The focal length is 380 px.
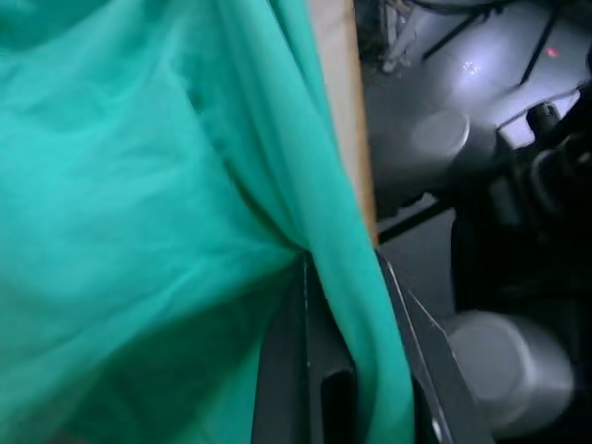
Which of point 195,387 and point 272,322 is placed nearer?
point 272,322

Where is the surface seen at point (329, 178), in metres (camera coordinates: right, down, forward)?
(0.006, -0.008, 0.070)

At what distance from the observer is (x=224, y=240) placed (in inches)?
3.47

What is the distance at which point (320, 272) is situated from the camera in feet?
0.227

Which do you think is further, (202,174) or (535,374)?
(535,374)

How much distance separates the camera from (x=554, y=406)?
0.897 feet

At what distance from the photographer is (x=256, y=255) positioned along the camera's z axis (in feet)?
0.287

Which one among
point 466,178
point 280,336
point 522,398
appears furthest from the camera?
point 466,178

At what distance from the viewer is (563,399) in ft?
0.896

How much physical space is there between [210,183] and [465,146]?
0.351m

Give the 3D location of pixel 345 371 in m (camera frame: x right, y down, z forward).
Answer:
(0.008, 0.024, 0.061)

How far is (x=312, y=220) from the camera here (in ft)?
0.229

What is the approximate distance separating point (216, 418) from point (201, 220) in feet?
0.165

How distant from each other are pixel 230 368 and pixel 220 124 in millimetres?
63

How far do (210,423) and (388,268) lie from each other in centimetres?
6.1

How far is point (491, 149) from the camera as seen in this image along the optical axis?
0.386 m

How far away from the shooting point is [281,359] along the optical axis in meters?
0.062

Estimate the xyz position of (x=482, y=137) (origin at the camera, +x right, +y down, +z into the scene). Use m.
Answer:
(0.192, -0.087, 0.387)

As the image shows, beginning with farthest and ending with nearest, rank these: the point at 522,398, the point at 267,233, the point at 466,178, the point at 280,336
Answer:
the point at 466,178, the point at 522,398, the point at 267,233, the point at 280,336

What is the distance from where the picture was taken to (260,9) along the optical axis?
0.253ft

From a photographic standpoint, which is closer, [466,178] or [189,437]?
[189,437]

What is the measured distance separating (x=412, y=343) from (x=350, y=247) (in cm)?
1.9
